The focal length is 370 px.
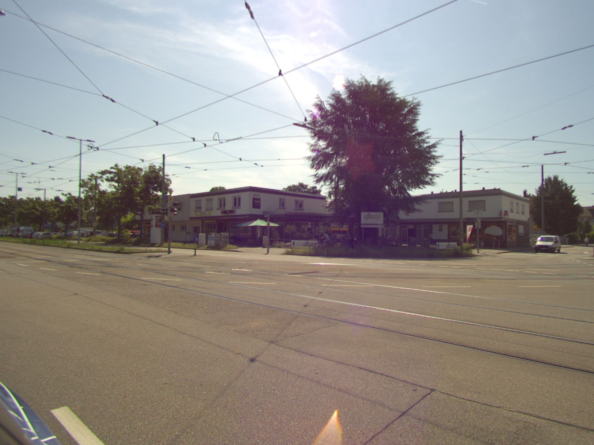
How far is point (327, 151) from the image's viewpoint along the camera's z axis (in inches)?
1745

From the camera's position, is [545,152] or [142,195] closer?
[545,152]

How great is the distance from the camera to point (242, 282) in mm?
11917

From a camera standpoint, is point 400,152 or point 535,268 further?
point 400,152

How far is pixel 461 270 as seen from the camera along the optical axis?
55.0ft

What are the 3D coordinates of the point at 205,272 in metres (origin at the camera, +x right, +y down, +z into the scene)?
(-3.72, 1.99, 15.52)

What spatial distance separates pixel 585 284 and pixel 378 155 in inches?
1053

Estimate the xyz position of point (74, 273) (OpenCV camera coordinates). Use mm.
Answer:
(-8569, 1913, 14910)

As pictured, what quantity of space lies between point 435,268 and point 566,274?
518cm

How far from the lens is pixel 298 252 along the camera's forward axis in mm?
31077

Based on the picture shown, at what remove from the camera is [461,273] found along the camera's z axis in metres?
15.3

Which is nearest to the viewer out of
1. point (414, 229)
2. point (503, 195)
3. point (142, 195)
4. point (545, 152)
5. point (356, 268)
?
point (356, 268)

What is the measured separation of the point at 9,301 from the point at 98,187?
5373 centimetres

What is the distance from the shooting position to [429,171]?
3659 centimetres

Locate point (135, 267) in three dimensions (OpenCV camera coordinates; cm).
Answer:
(-741, 202, 1767)

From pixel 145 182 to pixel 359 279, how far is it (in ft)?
145

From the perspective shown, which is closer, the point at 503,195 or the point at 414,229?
the point at 503,195

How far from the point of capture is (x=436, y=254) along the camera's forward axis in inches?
1169

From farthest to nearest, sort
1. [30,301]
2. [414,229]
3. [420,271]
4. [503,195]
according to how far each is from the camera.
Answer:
1. [414,229]
2. [503,195]
3. [420,271]
4. [30,301]

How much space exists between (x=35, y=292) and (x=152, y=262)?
1205 cm

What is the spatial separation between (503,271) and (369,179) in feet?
76.7

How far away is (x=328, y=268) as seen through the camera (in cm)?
1722

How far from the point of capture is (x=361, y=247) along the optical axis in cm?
3561
